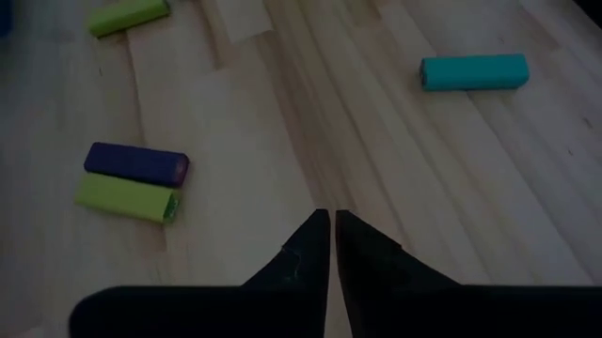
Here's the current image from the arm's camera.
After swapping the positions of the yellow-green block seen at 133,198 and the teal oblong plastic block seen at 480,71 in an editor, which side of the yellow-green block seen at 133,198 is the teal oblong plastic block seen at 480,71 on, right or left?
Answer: left
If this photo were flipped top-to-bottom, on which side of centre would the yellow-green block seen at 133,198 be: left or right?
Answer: left
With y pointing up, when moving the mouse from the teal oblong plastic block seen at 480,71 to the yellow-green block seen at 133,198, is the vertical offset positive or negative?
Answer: negative
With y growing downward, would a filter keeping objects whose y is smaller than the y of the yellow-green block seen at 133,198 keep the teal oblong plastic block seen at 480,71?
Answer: yes
